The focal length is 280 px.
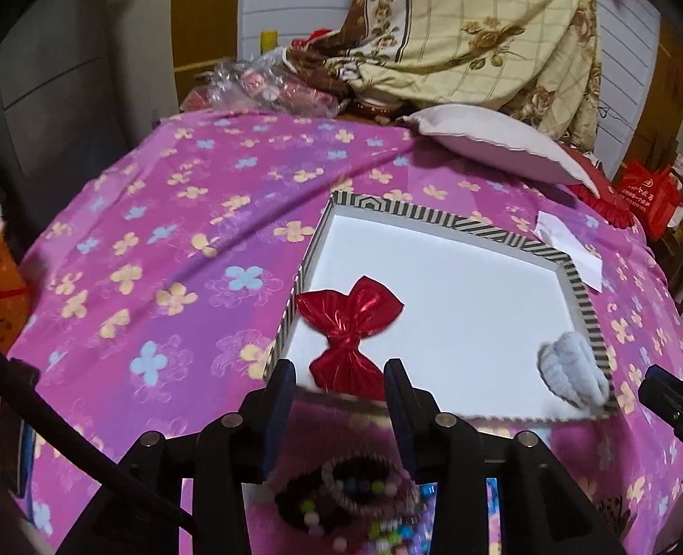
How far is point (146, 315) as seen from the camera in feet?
0.736

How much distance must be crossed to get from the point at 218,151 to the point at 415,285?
16.89 inches

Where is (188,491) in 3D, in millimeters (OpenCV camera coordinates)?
(-112, 153, 138)

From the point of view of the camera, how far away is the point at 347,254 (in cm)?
29.8

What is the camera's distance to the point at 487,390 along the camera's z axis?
0.208 metres

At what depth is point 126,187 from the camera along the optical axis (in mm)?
378

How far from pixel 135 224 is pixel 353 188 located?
0.321 meters

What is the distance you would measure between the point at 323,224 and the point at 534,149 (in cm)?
43.0

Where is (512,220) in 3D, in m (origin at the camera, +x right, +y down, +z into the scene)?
(0.280, -0.097, 0.396)

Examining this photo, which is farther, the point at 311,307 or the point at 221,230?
the point at 221,230

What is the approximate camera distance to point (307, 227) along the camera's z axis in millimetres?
328

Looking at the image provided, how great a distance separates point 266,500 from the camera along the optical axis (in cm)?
14.3

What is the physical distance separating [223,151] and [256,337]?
393 millimetres

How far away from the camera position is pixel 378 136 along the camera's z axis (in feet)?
1.788

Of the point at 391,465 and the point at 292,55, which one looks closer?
the point at 391,465

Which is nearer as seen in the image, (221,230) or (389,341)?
(389,341)

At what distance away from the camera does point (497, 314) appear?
0.263 metres
